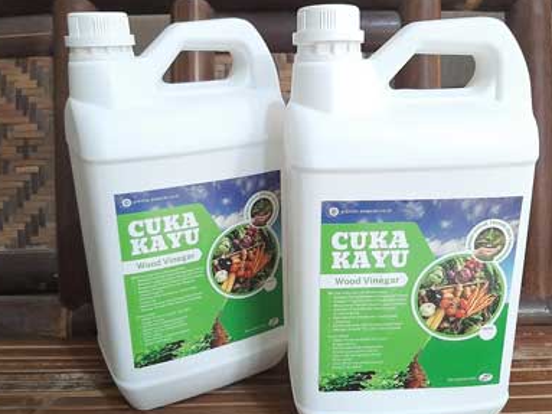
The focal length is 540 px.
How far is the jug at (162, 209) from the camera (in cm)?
48.3
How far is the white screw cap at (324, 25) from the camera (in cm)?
37.4
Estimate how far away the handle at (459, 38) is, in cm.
38.5
